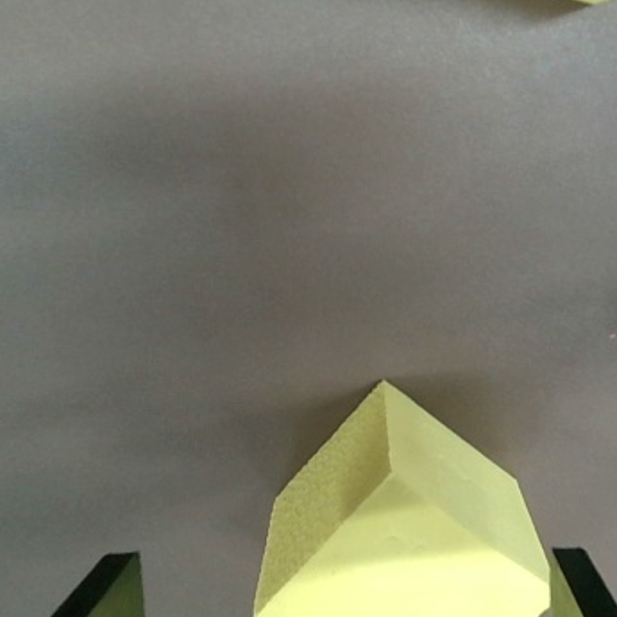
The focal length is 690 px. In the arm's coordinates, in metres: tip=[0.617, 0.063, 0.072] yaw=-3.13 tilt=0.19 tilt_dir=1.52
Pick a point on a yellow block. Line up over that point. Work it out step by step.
Yellow block: at (406, 566)
Spot straight below the gripper: (351, 512)
Error right in the picture: about 0.015 m
Error up in the picture: about -0.016 m
Picture right, in the arm's axes = (cos(yaw), sin(yaw)) = (cos(-3.13), sin(-3.13)) = (-1.000, -0.012)
Picture up, in the arm's axes = (-sin(yaw), cos(yaw)) = (0.012, -1.000)
Move = error right * picture right + error up * picture up = 0.015 * (-1.000, -0.012) + (-0.016) * (0.012, -1.000) = (-0.015, 0.016) m
New position = tip + move = (0.617, 0.063) + (-0.015, 0.016) = (0.602, 0.079) m
Distance to move = sqrt((-0.015)^2 + 0.016^2) = 0.022 m
Already lined up (within 0.02 m)? 0.022 >= 0.02, so no
